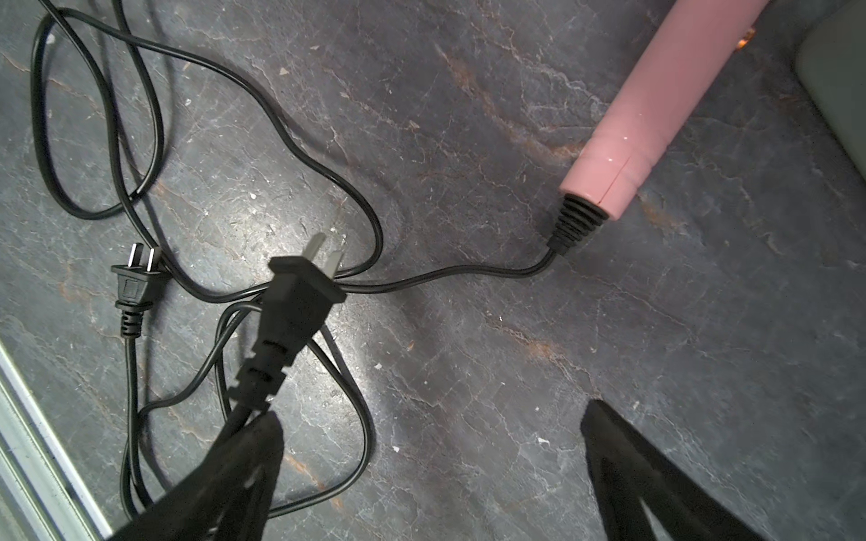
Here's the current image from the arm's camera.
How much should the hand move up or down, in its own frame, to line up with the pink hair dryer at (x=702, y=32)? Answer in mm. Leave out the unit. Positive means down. -114
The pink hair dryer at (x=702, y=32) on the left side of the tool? no
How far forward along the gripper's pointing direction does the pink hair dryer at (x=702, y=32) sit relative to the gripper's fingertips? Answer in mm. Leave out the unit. 105
